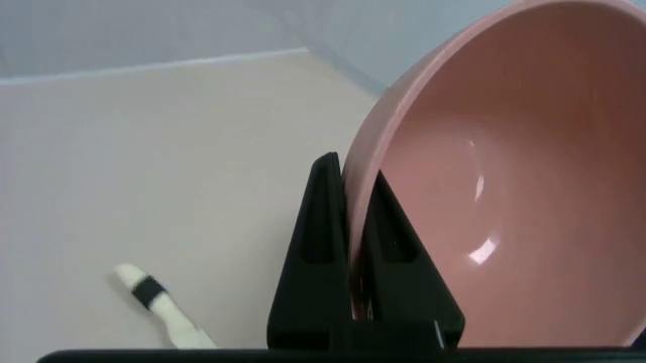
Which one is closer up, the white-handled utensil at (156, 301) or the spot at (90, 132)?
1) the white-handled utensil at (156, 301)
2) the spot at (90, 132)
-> 1) the white-handled utensil at (156, 301)
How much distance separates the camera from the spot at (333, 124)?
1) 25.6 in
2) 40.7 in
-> 1) 25.6 in
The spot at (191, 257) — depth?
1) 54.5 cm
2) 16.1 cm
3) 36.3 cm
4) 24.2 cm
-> 3) 36.3 cm
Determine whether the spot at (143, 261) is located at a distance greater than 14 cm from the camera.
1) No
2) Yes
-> 2) Yes
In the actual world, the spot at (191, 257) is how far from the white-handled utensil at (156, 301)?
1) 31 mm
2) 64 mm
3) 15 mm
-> 2) 64 mm
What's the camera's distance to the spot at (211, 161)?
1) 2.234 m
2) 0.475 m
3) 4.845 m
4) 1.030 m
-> 2) 0.475 m
